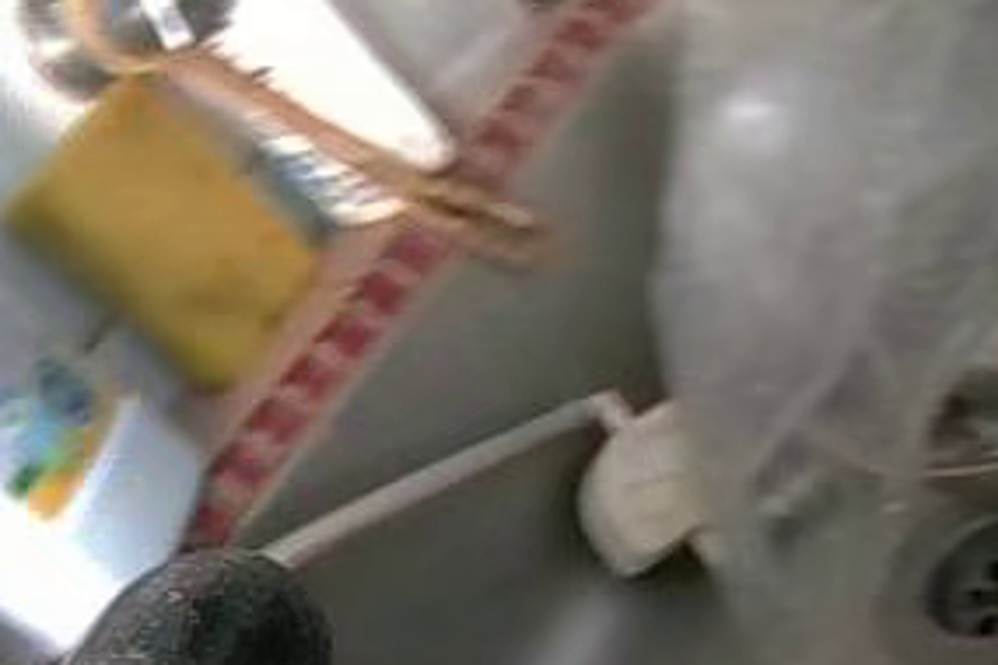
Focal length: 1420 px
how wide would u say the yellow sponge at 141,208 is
~9.1 cm
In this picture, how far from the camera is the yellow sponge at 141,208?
~48.0 cm
